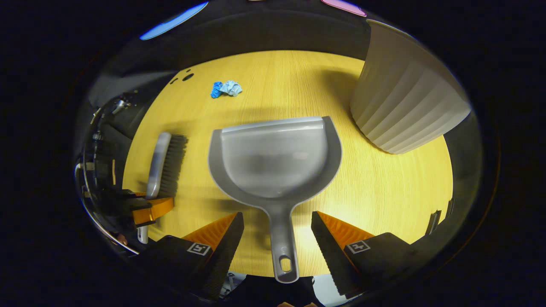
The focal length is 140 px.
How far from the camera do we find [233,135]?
0.221 metres

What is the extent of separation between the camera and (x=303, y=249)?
15.8cm

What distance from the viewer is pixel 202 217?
0.187 metres

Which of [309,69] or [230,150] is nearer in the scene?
[230,150]

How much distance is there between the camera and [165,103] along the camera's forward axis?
0.980ft

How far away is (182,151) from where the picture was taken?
9.01 inches

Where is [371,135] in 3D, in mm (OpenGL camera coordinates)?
(167, 42, -187)

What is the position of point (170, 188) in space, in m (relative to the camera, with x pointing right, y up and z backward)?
(-0.189, -0.065, -0.191)

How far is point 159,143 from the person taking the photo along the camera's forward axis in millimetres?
181

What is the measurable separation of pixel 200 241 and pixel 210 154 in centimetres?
14.1

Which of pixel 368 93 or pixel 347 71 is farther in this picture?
pixel 347 71

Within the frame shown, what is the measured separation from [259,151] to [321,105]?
166 millimetres

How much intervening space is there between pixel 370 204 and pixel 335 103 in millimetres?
230

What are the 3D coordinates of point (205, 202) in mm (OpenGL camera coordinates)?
(-114, -86, -196)

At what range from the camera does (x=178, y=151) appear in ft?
0.714

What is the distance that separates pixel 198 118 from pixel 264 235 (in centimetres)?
28.7

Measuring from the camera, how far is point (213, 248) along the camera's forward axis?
0.224 ft

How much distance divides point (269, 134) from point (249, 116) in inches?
2.65

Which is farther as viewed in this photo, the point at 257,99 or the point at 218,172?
the point at 257,99

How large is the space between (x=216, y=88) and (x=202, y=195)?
0.257 m

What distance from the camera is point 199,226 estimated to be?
0.591 feet
